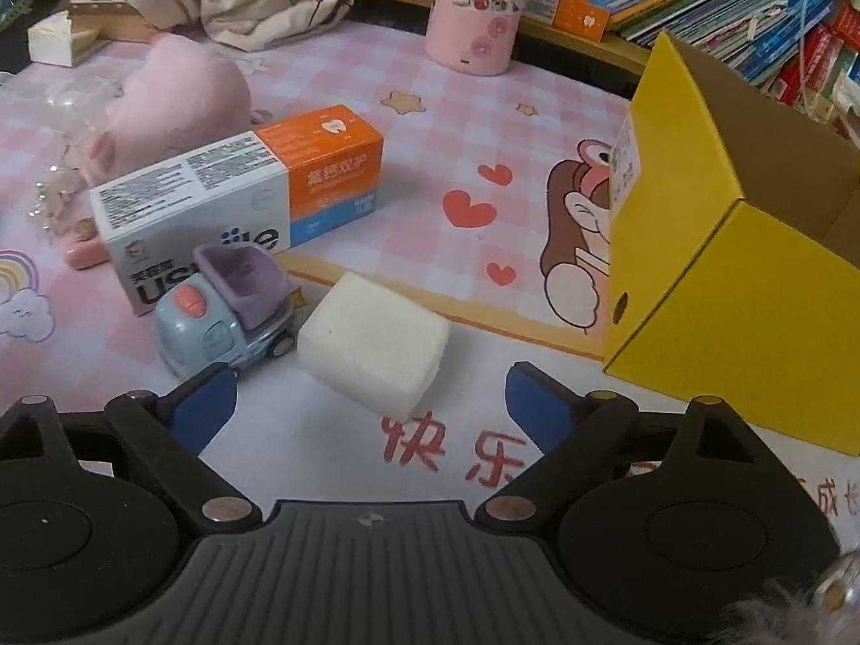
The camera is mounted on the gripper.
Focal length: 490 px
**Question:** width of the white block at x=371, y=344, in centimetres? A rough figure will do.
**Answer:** ~5 centimetres

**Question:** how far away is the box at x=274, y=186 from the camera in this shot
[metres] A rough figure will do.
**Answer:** ~0.22 metres

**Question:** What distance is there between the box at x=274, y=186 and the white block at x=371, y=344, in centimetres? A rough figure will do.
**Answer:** ~9 centimetres

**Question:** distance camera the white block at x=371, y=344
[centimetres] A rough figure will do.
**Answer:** ~19 centimetres

